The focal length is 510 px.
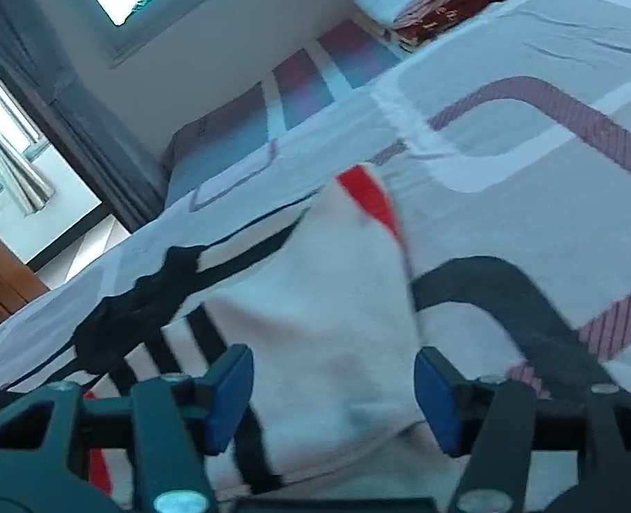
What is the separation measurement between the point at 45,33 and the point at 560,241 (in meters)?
1.918

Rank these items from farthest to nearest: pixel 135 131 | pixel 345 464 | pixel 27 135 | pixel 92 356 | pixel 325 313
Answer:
pixel 27 135 → pixel 135 131 → pixel 92 356 → pixel 325 313 → pixel 345 464

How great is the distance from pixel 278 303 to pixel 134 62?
177.5 centimetres

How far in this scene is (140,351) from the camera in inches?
13.99

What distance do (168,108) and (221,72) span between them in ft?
0.816

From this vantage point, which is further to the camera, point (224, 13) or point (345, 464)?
point (224, 13)

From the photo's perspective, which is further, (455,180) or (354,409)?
(455,180)

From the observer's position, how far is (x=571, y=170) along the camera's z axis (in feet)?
0.872

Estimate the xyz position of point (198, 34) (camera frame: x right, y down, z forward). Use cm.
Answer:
(-44.7, -82.6, 176.1)

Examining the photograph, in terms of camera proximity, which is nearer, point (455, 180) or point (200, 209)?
point (455, 180)

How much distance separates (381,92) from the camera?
1.562 ft

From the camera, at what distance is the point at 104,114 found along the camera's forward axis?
176.9 cm

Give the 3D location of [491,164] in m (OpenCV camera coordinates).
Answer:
(0.112, -0.059, 0.309)

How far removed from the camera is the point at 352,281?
0.961 ft

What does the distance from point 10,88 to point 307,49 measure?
1.147m

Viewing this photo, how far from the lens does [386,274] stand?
0.280m

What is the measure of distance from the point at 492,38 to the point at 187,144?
145.7 centimetres

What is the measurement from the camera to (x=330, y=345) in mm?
273

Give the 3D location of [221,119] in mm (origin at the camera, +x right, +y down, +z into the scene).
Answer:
(-332, -474, 1729)

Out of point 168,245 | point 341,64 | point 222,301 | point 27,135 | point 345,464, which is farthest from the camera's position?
point 27,135

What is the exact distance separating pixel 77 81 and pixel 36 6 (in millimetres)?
340

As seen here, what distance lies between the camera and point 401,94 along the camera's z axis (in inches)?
17.65

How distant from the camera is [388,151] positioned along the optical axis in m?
0.390
